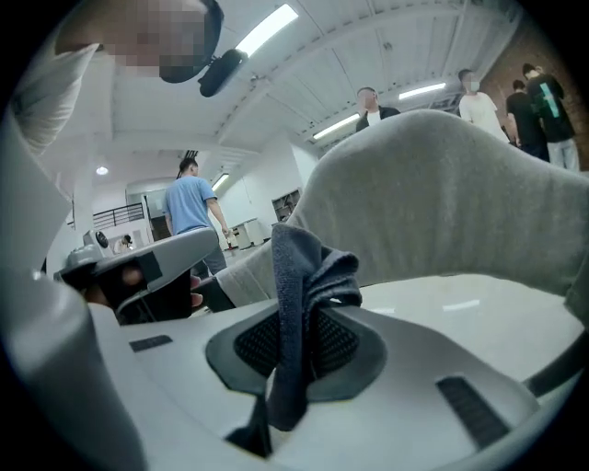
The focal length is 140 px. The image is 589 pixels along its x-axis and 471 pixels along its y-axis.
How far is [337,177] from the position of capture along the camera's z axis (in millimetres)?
229

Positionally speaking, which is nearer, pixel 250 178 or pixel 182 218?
pixel 182 218

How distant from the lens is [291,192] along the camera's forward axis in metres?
3.086

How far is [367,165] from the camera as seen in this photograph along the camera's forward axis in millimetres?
200

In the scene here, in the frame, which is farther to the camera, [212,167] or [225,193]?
[225,193]

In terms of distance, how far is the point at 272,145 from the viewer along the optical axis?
3.155 meters

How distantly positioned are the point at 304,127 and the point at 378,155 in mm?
3881

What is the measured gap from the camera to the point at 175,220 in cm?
103.7

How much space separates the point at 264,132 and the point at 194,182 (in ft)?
8.469

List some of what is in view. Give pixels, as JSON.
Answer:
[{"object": "cloth", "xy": [307, 266]}, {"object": "backrest", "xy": [441, 193]}]

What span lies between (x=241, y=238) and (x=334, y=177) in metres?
4.065

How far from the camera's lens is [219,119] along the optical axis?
1.915 m

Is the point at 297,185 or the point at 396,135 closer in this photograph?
the point at 396,135

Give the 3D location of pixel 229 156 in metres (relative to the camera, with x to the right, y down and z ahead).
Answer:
(-1.877, -2.028, 3.280)

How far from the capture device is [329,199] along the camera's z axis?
23.4 cm

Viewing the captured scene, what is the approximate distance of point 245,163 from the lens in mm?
3773

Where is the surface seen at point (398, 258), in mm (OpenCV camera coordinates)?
(153, 41, 182)

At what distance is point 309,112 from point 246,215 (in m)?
3.355
